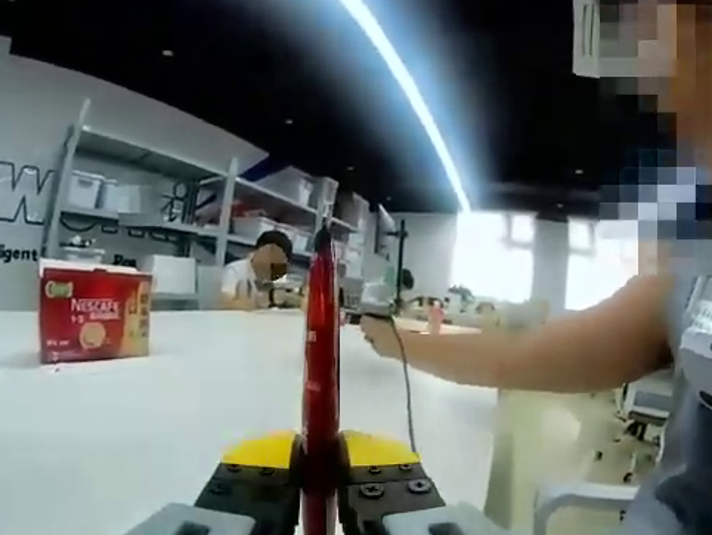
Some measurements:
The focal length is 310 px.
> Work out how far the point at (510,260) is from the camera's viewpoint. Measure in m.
Maybe 4.585 m.
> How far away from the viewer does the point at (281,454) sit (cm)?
The depth is 8.3 cm.
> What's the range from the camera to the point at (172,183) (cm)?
Close to 261.2 cm.
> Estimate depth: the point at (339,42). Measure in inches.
Roughly 76.4 in.
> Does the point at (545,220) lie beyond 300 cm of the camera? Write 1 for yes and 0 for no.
1
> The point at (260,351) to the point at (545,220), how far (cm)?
Just about 511.9 cm.
